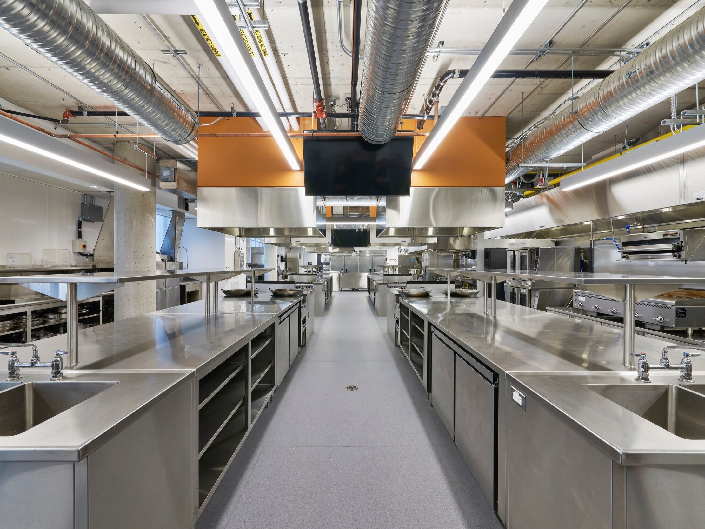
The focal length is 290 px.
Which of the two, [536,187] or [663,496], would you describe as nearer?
[663,496]

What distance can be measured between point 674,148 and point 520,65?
59.6 inches

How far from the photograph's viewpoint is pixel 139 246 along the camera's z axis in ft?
14.7

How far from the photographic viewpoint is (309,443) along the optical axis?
214cm

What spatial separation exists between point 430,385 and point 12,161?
5.43 metres

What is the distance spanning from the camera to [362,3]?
2.27 meters

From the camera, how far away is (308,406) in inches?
105

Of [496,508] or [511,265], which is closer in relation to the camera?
[496,508]

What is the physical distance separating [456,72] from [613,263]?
3611 millimetres

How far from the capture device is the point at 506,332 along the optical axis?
216 centimetres

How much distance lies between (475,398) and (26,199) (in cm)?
697

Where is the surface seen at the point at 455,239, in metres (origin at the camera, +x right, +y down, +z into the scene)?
(2.34, -0.57, 6.55)

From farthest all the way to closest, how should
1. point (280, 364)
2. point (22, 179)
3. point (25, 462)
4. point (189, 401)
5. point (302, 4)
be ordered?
1. point (22, 179)
2. point (280, 364)
3. point (302, 4)
4. point (189, 401)
5. point (25, 462)

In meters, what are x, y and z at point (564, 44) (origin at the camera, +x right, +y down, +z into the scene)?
(1.89, -1.96, 2.58)

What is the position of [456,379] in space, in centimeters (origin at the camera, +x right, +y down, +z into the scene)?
(71, 79, 196)

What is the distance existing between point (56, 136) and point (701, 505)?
19.1 feet

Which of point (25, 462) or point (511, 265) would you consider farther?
point (511, 265)

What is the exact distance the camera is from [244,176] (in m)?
3.79

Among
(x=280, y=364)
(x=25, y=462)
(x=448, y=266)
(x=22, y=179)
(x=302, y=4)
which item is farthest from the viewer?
(x=448, y=266)

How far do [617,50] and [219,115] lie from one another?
13.0 feet

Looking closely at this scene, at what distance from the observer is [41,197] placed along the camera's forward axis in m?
4.87

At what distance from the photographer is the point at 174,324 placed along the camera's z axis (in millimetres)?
2371

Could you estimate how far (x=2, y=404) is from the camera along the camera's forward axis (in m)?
1.15
